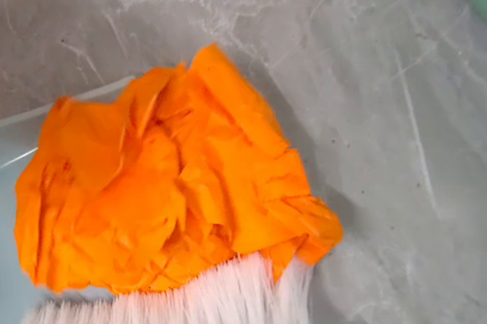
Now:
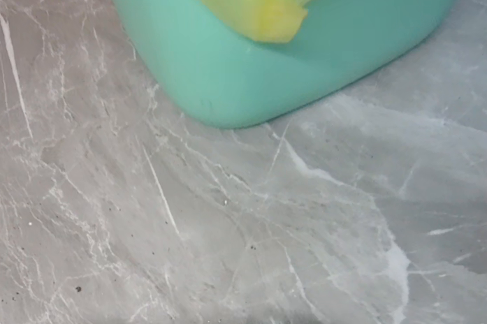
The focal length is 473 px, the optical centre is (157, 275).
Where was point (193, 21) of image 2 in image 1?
out of view
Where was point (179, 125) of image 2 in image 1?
[458, 27]
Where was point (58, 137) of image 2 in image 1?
[262, 3]
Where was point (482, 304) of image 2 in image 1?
out of view
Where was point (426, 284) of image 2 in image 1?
out of view
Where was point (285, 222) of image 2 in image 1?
out of view
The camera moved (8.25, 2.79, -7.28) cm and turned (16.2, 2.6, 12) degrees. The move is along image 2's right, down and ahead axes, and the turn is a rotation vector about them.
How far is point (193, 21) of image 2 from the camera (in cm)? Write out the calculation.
In image 1: out of view, so can't triangulate
Depth ≈ 21.2 cm
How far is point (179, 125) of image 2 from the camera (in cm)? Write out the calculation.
In image 1: (458, 27)
Lens distortion: small, but non-square pixels can throw off triangulation
Depth ≈ 28.9 cm
